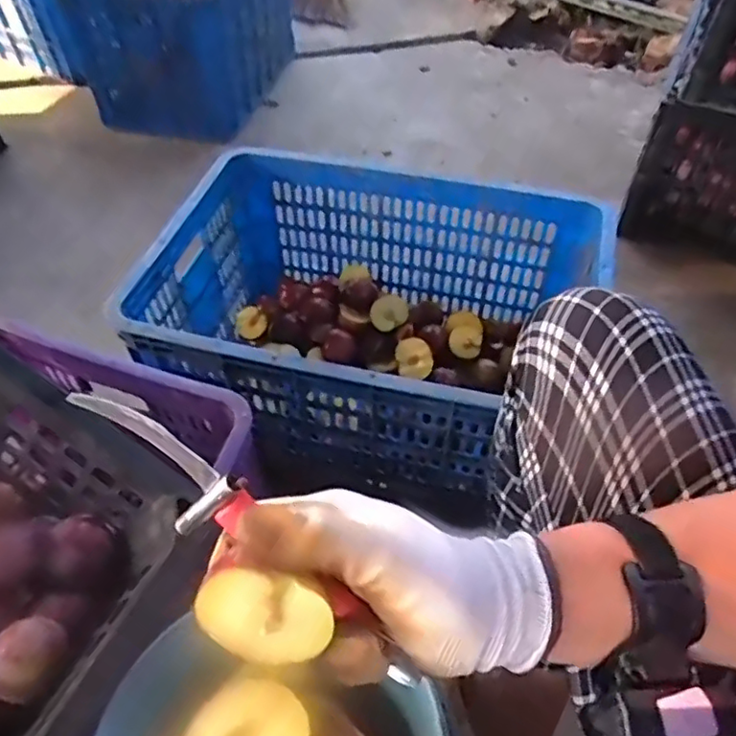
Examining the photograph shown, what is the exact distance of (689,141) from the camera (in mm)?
1067

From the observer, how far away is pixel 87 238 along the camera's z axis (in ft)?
4.106

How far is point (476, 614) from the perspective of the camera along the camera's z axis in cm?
25.3

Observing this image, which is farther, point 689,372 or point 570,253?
point 570,253

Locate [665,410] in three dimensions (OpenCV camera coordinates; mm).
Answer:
(201, 29, 422)

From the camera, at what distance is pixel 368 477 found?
797 mm

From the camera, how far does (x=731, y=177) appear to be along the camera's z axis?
1.094 meters

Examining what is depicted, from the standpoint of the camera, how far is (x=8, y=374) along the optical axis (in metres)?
0.420

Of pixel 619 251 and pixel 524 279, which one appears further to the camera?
pixel 619 251

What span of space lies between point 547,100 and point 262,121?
2.421ft

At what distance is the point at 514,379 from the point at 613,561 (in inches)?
8.47

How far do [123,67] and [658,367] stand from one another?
140.2 cm

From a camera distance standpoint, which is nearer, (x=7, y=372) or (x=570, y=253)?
(x=7, y=372)

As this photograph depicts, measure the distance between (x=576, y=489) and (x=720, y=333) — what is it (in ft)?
3.121

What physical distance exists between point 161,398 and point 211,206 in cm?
32.9

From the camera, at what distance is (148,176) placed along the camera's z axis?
135.0 cm

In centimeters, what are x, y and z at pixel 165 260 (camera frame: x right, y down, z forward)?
(-25.0, -13.3, 76.9)

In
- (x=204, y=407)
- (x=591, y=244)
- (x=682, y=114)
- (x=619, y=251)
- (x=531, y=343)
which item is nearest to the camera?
(x=531, y=343)

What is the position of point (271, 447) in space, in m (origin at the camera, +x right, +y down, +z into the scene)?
(-0.126, 0.104, 0.816)

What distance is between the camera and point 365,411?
680 mm

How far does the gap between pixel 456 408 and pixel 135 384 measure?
1.096 feet

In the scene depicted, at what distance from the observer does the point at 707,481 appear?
1.335ft

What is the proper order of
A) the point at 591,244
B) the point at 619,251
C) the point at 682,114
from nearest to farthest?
the point at 591,244 → the point at 682,114 → the point at 619,251
